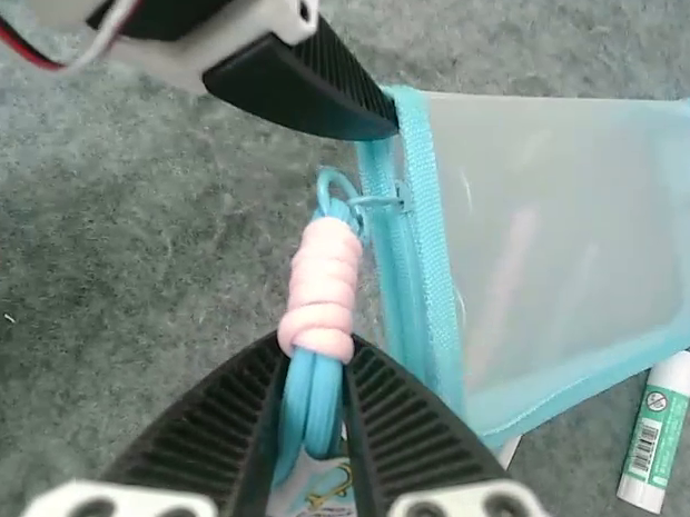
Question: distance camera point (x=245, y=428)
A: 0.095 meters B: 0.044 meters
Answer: A: 0.095 meters

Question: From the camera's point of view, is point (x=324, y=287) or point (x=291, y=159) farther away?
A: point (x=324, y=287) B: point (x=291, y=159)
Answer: B: point (x=291, y=159)

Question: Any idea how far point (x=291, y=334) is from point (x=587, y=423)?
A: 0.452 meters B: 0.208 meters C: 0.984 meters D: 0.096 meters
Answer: B: 0.208 meters

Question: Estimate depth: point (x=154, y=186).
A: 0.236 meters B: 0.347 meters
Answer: A: 0.236 meters

